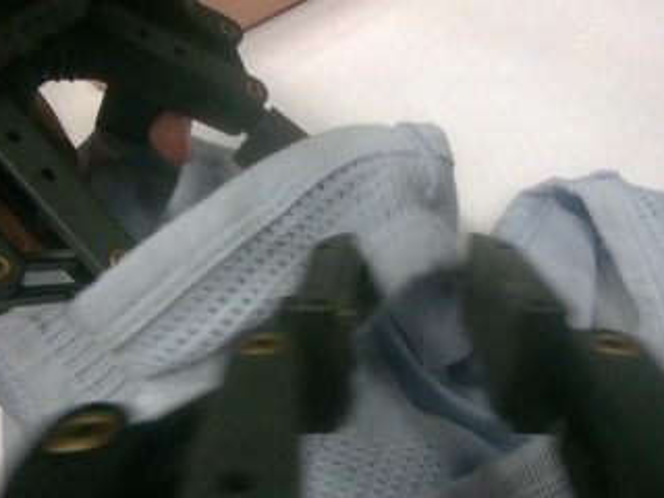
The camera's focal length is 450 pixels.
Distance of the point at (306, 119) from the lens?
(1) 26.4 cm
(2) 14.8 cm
1
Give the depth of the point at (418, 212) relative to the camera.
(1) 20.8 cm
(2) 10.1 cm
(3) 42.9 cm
2
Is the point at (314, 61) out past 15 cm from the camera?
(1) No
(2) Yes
2
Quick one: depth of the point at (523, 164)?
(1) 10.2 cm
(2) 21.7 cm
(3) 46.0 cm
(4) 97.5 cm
2
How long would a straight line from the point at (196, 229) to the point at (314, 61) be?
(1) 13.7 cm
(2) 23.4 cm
2
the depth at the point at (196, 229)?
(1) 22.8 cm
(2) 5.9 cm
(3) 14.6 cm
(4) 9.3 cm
4
